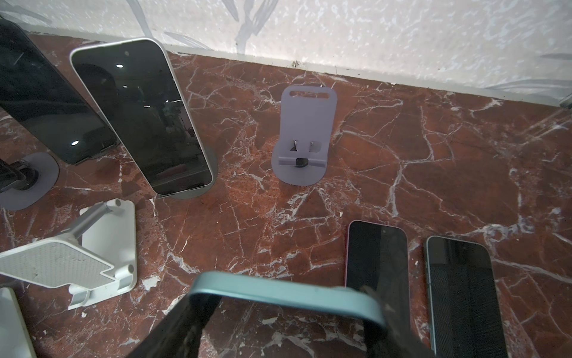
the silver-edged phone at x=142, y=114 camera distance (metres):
0.190
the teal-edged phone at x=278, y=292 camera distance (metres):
0.067
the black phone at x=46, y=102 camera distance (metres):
0.247
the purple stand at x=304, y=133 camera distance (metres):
0.233
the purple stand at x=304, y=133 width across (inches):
2.3
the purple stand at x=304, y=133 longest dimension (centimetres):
12.8
